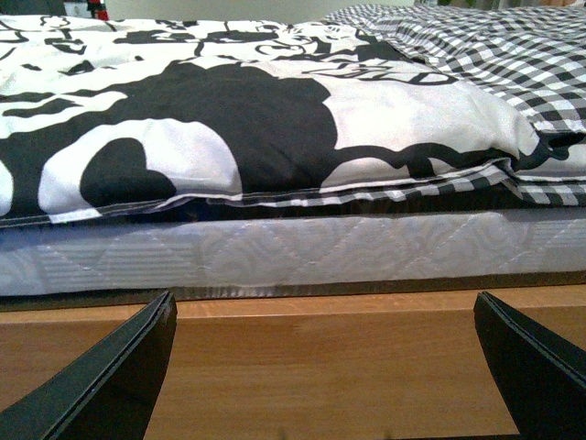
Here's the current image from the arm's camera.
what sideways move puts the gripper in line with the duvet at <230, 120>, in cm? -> 4.8 centimeters to the left
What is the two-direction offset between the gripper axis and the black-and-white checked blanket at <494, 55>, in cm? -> 21.0 centimeters to the right, then 3.2 centimeters up
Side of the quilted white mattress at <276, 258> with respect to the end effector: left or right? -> left
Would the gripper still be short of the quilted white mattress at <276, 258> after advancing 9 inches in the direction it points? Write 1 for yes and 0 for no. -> 0
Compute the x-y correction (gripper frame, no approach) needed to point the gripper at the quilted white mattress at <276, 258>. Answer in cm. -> 2.0 centimeters to the left, then 7.5 centimeters down
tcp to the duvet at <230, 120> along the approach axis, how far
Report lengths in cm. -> approximately 15.7 centimeters
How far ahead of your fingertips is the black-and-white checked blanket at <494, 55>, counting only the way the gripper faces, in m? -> approximately 0.356 meters
